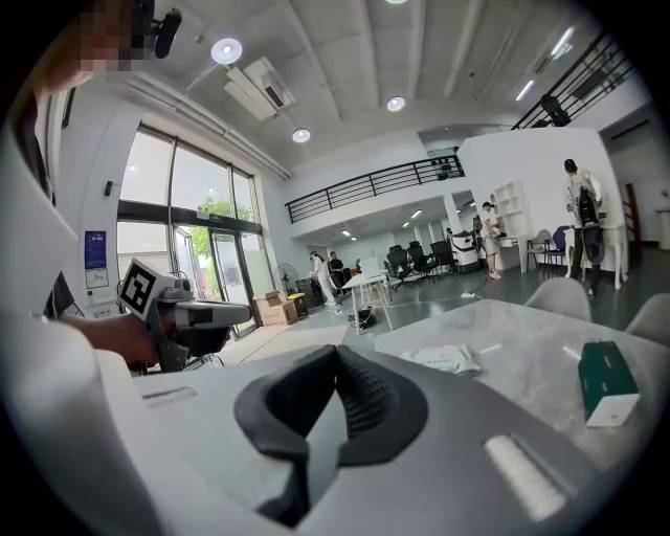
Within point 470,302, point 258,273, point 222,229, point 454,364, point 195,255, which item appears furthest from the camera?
point 258,273

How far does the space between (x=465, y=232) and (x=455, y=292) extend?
6.860ft

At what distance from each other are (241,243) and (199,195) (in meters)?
1.530

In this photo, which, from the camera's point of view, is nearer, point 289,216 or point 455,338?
point 455,338

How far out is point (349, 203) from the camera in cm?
503.0

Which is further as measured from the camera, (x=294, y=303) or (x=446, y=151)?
(x=446, y=151)

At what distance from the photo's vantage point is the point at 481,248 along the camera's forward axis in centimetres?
352.2

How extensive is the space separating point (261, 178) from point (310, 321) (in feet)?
15.180

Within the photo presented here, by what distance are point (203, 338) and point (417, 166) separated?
6.380 metres

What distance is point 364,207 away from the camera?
16.060 ft

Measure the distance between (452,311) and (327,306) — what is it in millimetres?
3971

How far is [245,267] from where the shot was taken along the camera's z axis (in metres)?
3.611

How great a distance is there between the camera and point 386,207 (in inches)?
186.48

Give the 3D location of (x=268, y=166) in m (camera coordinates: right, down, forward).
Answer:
(-2.380, -3.500, 4.745)

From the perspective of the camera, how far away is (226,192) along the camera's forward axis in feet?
11.385

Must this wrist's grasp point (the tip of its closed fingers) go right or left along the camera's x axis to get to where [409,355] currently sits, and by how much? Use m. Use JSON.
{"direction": "right", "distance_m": 0.225}

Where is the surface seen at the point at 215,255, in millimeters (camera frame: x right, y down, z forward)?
(-2592, -227, 2883)

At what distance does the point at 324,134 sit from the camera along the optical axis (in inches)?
194.58

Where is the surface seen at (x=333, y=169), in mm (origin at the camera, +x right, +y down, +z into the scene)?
(-107, -3519, 5153)

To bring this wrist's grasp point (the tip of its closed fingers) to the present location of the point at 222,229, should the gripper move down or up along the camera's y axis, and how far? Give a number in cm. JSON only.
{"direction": "up", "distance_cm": 90.9}

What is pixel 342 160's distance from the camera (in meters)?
5.042

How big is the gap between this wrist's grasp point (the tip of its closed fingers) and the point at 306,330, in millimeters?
3142

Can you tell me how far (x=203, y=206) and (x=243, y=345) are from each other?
3118 mm

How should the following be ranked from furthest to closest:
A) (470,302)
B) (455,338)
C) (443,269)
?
(443,269)
(470,302)
(455,338)

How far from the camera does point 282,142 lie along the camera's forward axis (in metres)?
4.914

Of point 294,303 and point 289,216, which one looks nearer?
point 294,303

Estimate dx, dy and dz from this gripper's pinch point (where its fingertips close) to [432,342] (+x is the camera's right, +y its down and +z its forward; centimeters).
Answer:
(35.5, 22.2, 37.7)
